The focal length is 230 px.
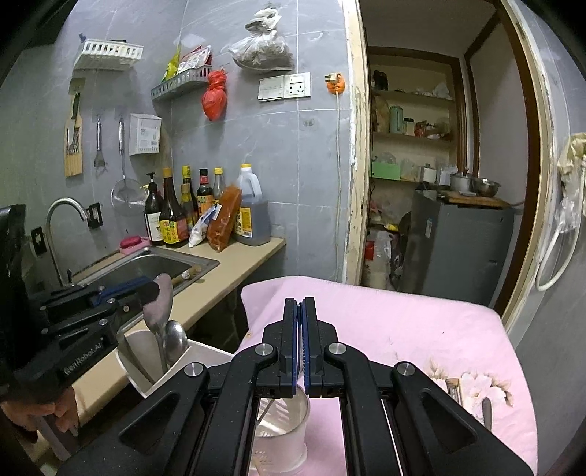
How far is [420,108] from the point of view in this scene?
1.44 metres

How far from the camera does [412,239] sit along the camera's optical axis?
129.3cm

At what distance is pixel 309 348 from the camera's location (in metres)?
0.08

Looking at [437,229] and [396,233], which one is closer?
[437,229]

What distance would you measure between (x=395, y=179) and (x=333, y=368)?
6.328ft

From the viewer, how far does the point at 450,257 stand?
0.89 m

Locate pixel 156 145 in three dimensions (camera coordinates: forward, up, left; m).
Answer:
(0.662, 0.377, 0.516)

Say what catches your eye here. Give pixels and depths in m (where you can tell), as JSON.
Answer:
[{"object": "white holder", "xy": [147, 361], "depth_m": 0.172}, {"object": "metal spoon", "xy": [158, 304], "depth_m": 0.166}, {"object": "counter", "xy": [227, 271], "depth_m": 0.541}, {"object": "pink cloth", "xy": [403, 322], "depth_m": 0.348}, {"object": "white perforated cup", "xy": [282, 432]}, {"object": "doorway", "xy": [421, 165], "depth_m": 1.613}]

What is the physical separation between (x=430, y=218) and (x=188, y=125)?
3.855 feet

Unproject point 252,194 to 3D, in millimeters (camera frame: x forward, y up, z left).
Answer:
(653, 156, 124)

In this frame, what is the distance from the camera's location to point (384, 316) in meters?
0.36

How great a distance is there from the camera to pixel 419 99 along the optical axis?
54.29 inches

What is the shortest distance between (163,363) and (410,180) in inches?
74.76

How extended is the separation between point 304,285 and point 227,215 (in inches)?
14.08

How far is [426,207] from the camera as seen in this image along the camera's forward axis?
1035mm

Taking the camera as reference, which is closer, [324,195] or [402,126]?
[324,195]

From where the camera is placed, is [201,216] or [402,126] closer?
[201,216]

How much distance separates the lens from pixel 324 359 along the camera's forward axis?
2.96 inches
